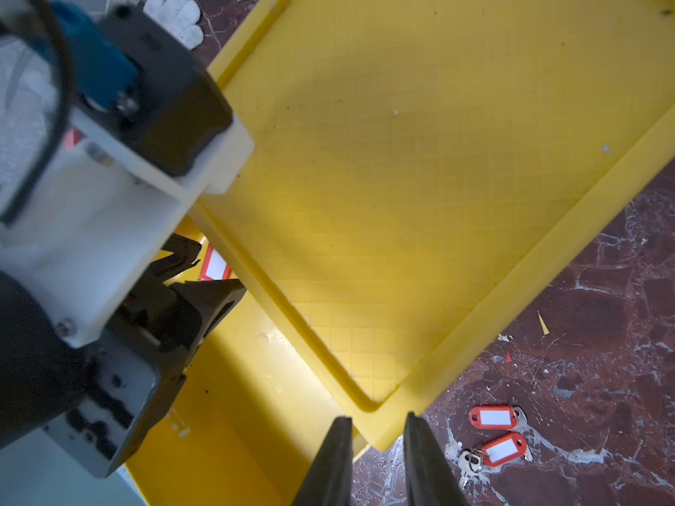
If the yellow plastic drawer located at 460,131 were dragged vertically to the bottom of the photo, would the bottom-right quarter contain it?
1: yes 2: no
1
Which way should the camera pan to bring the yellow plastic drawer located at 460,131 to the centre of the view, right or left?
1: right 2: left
1
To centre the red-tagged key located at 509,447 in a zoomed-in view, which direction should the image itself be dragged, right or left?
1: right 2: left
2
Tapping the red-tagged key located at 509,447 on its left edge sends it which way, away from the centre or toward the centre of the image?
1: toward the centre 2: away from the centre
2
